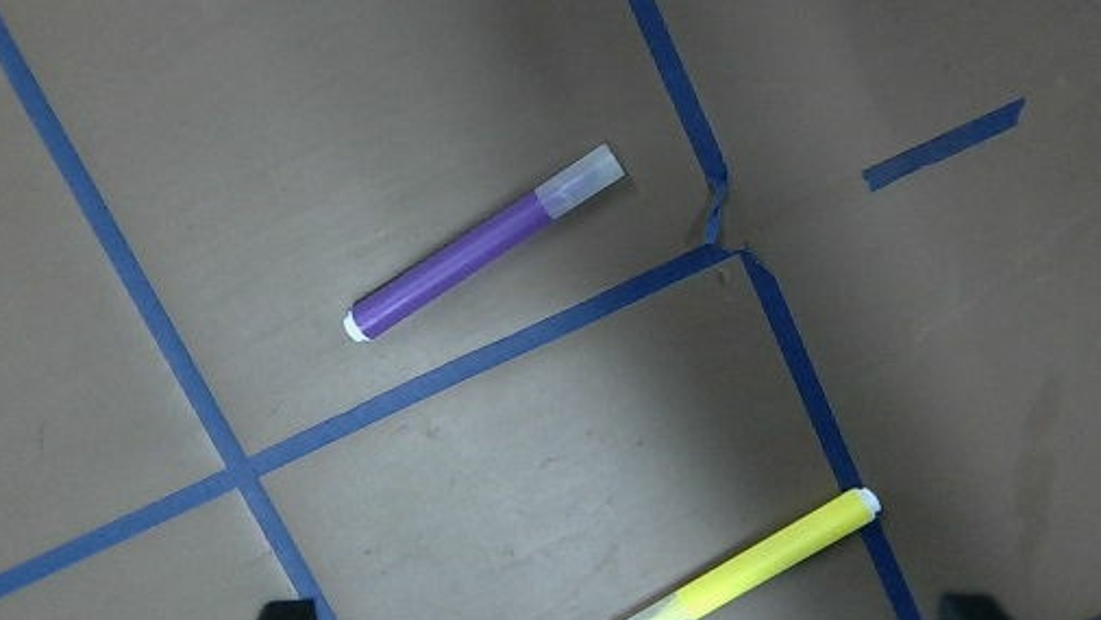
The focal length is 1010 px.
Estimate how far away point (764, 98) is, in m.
0.419
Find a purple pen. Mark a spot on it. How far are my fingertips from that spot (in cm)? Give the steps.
Where the fingertips would meet: at (631, 610), depth ≈ 16.0 cm
Purple pen: at (599, 168), depth ≈ 41.5 cm
Forward = object depth − fingertip depth = 41.5 − 16.0 = 25.5 cm
Right of the fingertips ≈ 0.6 cm
Down from the fingertips ≈ -8.9 cm
Total distance = √(forward² + right² + down²) = √(25.5² + 0.6² + (-8.9)²) = 27.0 cm
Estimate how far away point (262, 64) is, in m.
0.408
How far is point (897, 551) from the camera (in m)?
0.457
